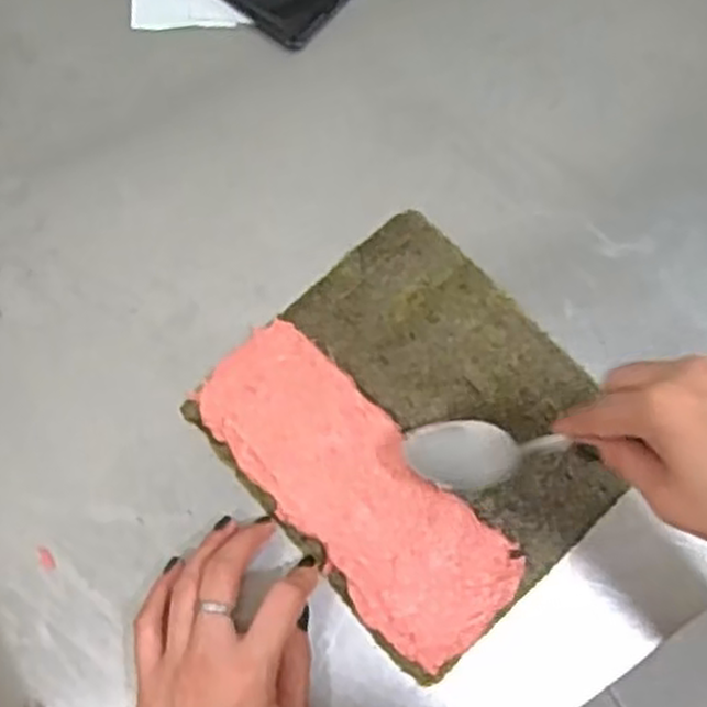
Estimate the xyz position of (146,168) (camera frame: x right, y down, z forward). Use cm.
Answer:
(-12.5, -11.1, 51.7)

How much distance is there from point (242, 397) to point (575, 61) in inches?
12.22

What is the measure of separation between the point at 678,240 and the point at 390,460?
22.7 cm

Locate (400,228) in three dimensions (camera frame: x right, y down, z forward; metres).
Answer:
(0.028, -0.075, 0.518)

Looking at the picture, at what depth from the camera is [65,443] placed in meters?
0.464

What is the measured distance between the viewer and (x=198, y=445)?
18.56 inches

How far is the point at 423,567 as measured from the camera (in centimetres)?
45.4

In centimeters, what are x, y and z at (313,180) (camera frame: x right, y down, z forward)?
(-2.4, -10.5, 52.2)

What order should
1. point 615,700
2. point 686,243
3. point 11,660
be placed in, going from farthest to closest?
point 615,700 → point 686,243 → point 11,660

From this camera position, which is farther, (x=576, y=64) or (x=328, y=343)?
(x=576, y=64)

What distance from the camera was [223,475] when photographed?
1.537 feet

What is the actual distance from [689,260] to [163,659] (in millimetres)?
372

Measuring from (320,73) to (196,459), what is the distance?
25.5cm

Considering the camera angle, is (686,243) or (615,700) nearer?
(686,243)

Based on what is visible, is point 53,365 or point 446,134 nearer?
point 53,365

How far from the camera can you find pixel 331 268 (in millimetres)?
507

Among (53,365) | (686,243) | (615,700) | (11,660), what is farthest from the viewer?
(615,700)

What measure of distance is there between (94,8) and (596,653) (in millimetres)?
484

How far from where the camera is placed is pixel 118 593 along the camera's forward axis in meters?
0.445

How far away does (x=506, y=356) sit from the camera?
50.1 cm

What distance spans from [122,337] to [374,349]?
0.467 feet

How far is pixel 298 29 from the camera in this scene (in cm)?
55.2

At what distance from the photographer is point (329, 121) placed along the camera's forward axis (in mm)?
535
